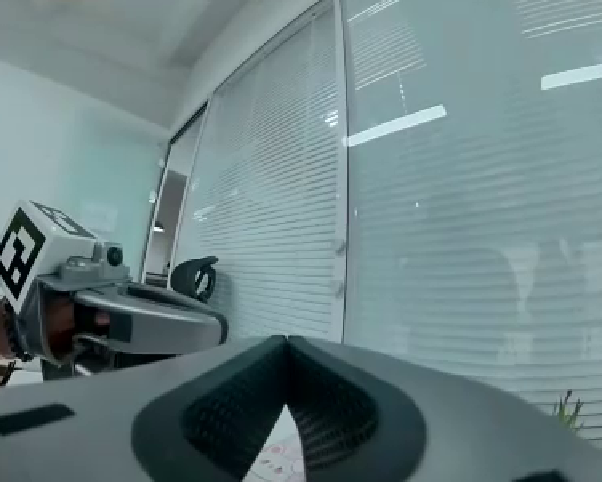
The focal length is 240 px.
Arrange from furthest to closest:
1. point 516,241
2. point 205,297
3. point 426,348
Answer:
point 205,297 → point 426,348 → point 516,241

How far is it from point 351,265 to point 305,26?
1177mm

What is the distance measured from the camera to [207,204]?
45.48 inches

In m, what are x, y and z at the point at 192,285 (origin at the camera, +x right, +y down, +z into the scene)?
(-0.367, 0.157, 0.778)

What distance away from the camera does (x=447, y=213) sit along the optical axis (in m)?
0.447

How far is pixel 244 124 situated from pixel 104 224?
5.166 feet

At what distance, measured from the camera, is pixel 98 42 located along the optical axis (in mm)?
1566

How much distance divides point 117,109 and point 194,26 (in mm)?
1189

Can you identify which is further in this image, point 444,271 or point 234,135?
point 234,135

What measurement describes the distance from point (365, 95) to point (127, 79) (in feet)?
8.540

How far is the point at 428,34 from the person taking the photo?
495 mm

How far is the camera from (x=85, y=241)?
153 millimetres

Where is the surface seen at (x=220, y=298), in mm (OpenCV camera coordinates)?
(-318, 232, 922)

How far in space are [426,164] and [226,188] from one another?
843 mm

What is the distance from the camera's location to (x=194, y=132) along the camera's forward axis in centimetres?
183.2

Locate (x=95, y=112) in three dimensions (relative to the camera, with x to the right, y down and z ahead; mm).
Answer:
(-1893, -1147, 1609)

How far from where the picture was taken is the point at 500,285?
364 millimetres

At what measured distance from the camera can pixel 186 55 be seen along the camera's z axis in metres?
2.156

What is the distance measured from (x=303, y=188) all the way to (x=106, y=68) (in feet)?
8.795

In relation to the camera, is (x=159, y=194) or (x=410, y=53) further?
(x=159, y=194)

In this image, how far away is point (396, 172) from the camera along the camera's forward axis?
53.3 centimetres

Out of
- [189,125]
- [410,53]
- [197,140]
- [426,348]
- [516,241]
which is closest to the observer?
[516,241]
